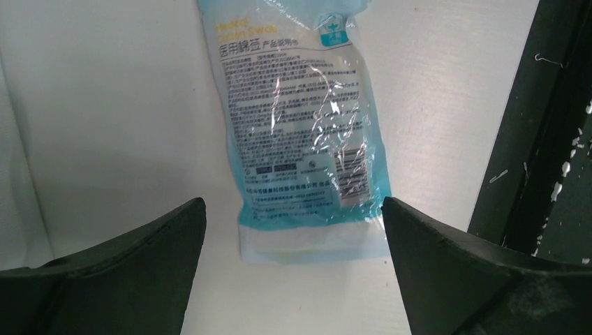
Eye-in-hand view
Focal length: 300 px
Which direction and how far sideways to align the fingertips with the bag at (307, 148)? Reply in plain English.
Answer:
Should be 7mm to the right.
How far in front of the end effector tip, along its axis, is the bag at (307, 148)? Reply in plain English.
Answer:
About 26mm.
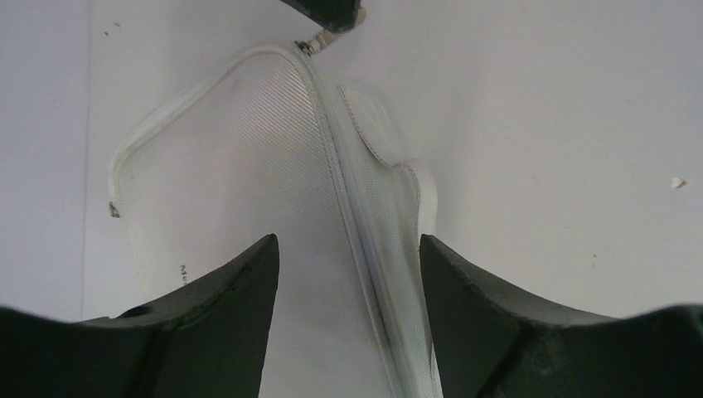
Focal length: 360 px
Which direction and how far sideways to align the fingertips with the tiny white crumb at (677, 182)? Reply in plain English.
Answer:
Should be 161mm to the right.
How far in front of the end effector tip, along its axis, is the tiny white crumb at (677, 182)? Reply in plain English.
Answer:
About 36mm.
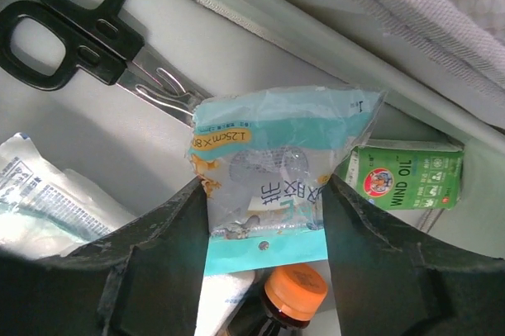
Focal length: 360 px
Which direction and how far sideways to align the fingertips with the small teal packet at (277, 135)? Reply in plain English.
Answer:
Should be 4mm to the right.
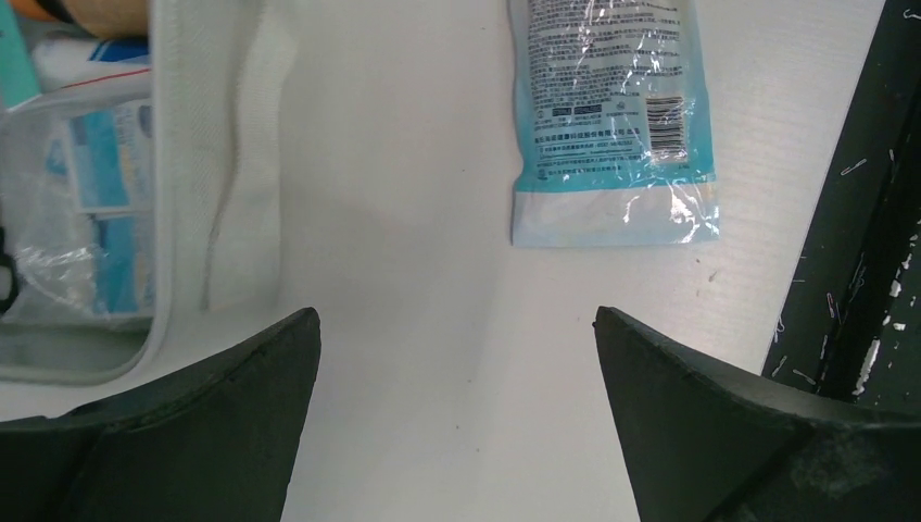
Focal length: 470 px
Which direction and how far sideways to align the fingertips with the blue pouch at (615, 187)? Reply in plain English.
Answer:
Should be 71mm to the right.
